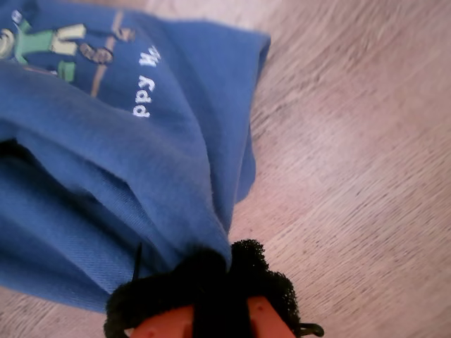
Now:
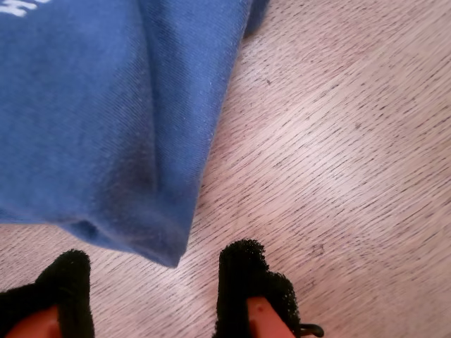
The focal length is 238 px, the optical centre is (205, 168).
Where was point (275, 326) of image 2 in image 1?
on the gripper
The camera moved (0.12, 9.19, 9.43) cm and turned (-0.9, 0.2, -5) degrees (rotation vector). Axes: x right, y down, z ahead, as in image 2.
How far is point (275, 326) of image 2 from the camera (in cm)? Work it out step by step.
Match in image 1: it moves with the camera, so can't triangulate
Estimated depth ≈ 7.0 cm
